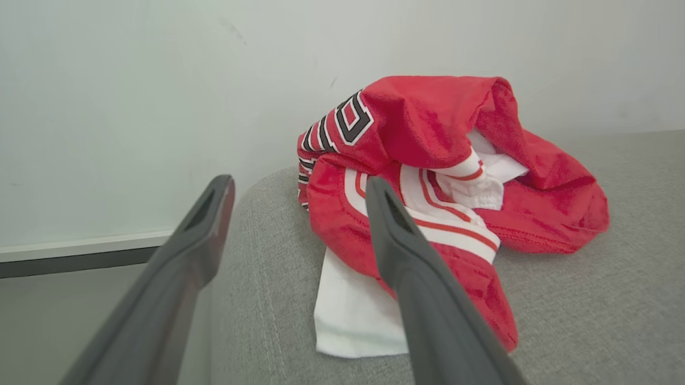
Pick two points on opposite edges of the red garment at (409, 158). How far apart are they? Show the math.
Actual size ~ 14.6 cm
Edge pixels: (340, 105), (528, 251)
Size in pixels = sqrt((528 - 340)**2 + (251 - 105)**2) = 238 px
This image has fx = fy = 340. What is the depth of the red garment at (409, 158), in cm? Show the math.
Distance from the camera = focal length * actual size / size in pixels = 340 * 14.6 / 238 = 20.9 cm
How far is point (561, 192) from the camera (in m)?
0.231
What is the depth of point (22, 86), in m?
0.446
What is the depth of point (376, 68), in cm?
55.2
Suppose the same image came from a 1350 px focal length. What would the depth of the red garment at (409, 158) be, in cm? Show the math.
Distance from the camera = focal length * actual size / size in pixels = 1350 * 14.6 / 238 = 82.8 cm
